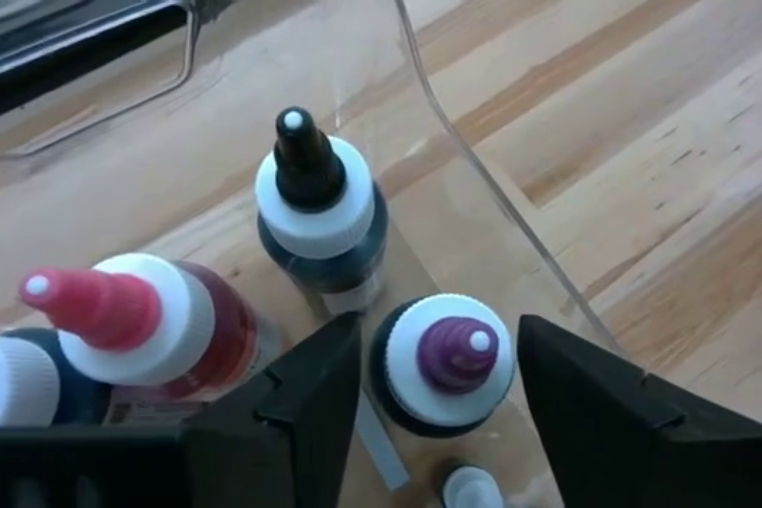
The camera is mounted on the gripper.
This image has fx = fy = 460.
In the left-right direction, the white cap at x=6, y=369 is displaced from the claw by 4 inches left.
